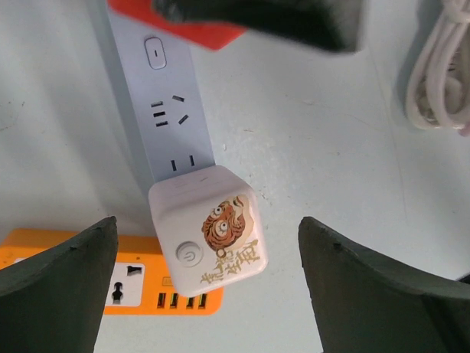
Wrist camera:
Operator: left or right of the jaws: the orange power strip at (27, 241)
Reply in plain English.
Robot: Confirmed: left.
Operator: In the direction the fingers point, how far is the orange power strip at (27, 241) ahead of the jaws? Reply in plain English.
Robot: Roughly 3 cm ahead of the tips.
